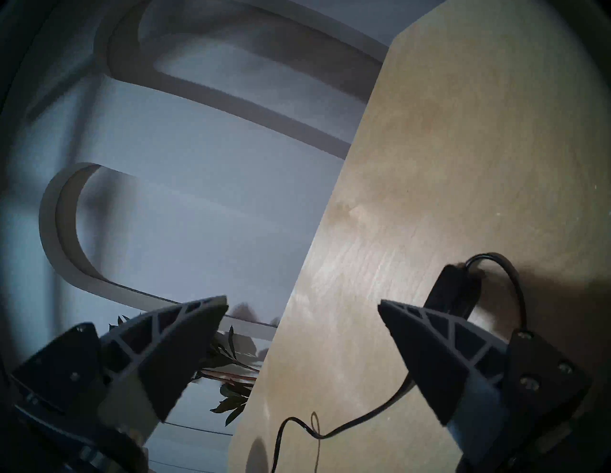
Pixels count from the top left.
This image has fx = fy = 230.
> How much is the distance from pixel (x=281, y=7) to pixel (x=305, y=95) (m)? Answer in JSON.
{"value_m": 0.61}
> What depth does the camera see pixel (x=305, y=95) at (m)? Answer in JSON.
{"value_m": 1.47}
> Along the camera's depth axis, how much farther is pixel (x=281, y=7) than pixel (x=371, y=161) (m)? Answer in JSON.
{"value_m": 0.92}
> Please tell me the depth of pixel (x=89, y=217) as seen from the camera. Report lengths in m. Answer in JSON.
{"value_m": 1.36}
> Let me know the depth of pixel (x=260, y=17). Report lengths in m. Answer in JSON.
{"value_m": 1.32}
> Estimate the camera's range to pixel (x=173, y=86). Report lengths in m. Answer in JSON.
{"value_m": 1.33}
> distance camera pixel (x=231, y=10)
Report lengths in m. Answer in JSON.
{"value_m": 1.28}
